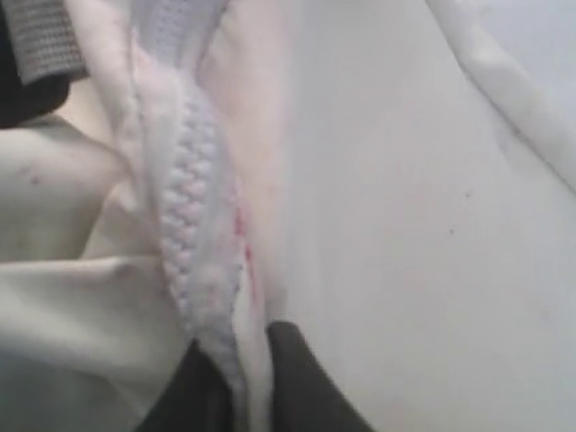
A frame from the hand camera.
What's the camera's distance to the point at column 306, row 413? [centimetres]
Answer:
approx. 8.7 centimetres
What's the camera's distance to the point at column 223, row 336? [centimetres]
Answer:
approx. 10.7 centimetres
What's the camera's distance to the point at column 250, row 352? [centimetres]
Answer:
approx. 10.5 centimetres
What's the camera's distance to the point at column 289, row 388? [centimetres]
Answer:
approx. 9.3 centimetres
What's the camera's distance to the point at column 212, row 376? [centimetres]
Answer:
approx. 9.8 centimetres
